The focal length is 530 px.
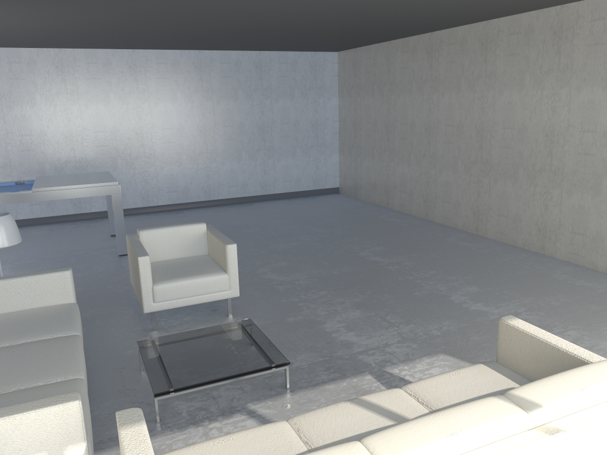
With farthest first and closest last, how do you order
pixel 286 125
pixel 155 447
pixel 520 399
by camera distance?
1. pixel 286 125
2. pixel 155 447
3. pixel 520 399

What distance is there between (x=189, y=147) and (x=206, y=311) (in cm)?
470

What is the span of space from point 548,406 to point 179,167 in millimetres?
7447

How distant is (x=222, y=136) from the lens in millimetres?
8646

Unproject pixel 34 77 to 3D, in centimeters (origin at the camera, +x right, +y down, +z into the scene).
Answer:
(-378, -210, 738)

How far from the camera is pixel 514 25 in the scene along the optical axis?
5.61m

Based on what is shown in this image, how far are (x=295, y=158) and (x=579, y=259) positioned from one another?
5185 millimetres

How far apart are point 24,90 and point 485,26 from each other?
6.16 m

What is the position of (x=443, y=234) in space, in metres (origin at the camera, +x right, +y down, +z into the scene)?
(1.75, 0.09, 6.58)

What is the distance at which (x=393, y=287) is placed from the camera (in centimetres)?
476

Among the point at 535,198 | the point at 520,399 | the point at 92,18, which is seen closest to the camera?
the point at 520,399

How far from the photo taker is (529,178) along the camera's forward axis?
5677mm

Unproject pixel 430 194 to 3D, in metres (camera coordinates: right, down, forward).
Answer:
(1.76, -0.46, 7.28)

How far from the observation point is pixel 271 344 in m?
3.28

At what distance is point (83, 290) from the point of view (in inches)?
194

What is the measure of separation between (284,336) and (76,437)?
6.49 feet

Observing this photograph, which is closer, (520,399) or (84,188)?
(520,399)

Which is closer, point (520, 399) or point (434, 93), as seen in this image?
point (520, 399)

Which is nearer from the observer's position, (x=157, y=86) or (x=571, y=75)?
(x=571, y=75)

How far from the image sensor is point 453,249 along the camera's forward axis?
5.90 meters

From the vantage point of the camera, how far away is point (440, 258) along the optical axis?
5.58 m

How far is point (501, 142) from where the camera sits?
5.99m

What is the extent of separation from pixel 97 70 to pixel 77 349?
593 cm
